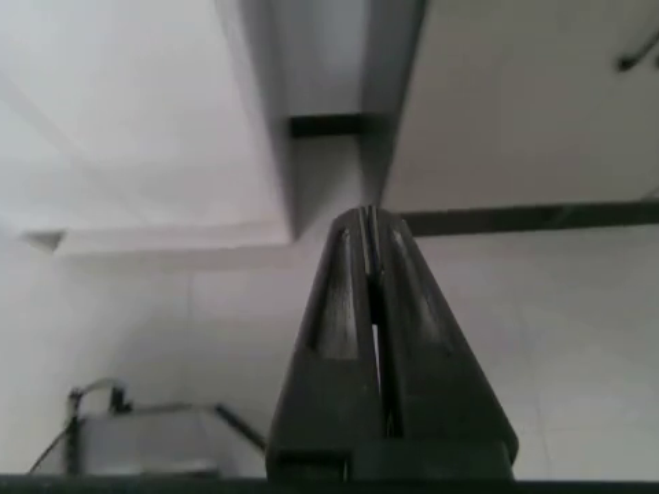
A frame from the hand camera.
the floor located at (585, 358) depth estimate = 1049 millimeters.
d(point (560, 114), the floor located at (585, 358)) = 614 millimeters.
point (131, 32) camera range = 495 millimeters.
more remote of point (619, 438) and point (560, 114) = Point (619, 438).
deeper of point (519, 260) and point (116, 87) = Point (519, 260).
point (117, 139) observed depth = 717 millimeters.
